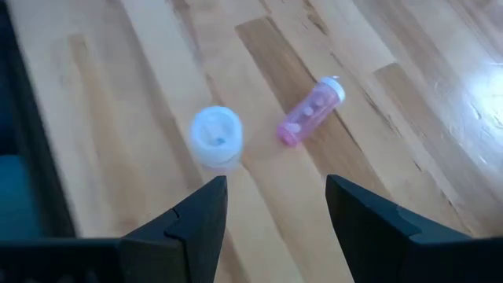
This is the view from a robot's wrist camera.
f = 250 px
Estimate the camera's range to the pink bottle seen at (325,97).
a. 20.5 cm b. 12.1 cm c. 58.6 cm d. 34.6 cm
a
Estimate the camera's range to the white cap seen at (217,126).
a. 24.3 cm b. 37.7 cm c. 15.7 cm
c
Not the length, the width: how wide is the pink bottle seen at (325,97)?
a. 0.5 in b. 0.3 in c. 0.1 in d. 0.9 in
d
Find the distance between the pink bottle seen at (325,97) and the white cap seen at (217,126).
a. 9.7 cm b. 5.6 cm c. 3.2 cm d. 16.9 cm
a
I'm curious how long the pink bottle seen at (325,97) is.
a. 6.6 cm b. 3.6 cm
a
